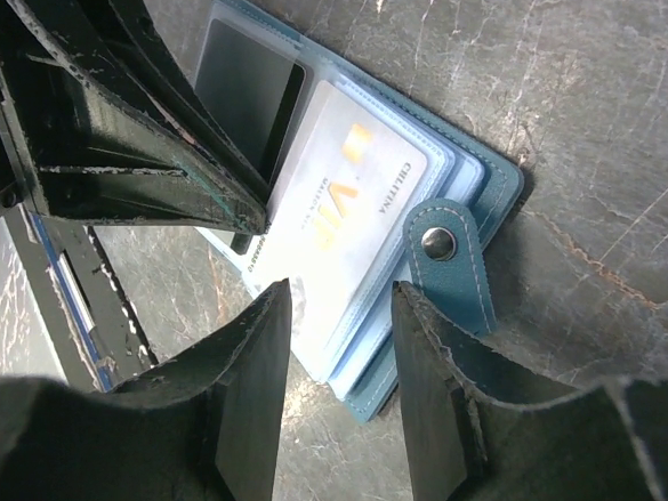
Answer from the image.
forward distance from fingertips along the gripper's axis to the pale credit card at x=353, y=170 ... 3.6 centimeters.
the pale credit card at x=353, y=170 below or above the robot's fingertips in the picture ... Above.
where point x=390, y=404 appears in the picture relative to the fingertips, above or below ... Below.
